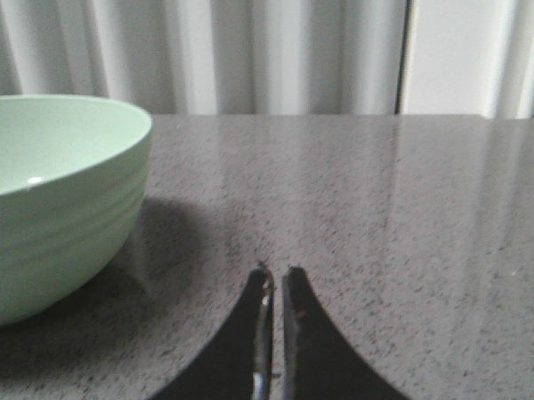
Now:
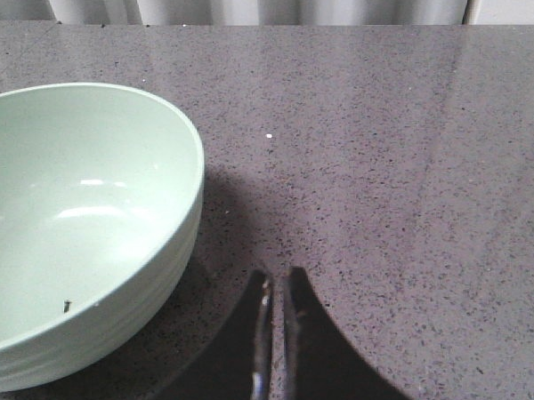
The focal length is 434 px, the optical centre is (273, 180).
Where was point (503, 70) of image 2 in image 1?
[431, 139]
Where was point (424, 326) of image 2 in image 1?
[373, 301]
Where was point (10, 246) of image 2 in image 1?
out of view
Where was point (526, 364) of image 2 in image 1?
[477, 325]
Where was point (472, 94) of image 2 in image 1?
[406, 152]
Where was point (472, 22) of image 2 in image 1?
[402, 113]
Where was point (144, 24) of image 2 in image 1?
hidden
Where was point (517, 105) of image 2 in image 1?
[446, 158]
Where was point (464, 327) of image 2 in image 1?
[412, 300]
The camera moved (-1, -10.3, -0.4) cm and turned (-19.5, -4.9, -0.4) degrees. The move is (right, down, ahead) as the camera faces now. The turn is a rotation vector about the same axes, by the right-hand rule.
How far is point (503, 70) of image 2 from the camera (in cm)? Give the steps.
Match in image 1: (431, 139)
Lens distortion: small
Corrected for the turn = (431, 139) rotated by (19.5, 4.9, 0.4) degrees = (494, -25)
Disparity in y = -25 − 70 = -95 px
Pixels from centre = -25 − 180 = -205 px
Depth = (focal length × move down − pixels from centre × move ahead) / disparity = (434 × (-10.3) − (-205) × (-0.4)) / (-95) = (-4470.2 − 82) / (-95) = -4552.2 / (-95) = 47.9 cm
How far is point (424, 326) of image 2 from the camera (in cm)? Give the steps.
Match in image 1: (373, 301)
Lens distortion: small
Corrected for the turn = (373, 301) rotated by (19.5, 4.9, 0.4) degrees = (409, 152)
Disparity in y = 152 − 326 = -174 px
Pixels from centre = 152 − 180 = -28 px
Depth = (focal length × move down − pixels from centre × move ahead) / disparity = (434 × (-10.3) − (-28) × (-0.4)) / (-174) = (-4470.2 − 11.2) / (-174) = -4481.4 / (-174) = 25.8 cm
